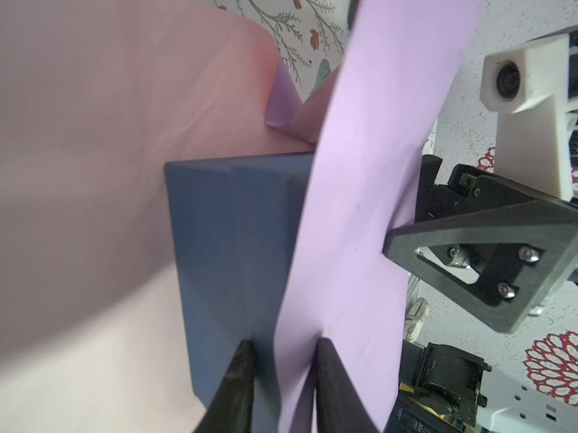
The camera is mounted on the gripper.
What's the approach-axis offset to the paper @ (409,23) from the fingertips, in m? -> 0.013
The paper @ (409,23) sideways from the fingers: how far, in m? Count right as positive. -> 0.032
In the image, to point at the paper @ (409,23), up or down for the end effector? -> up
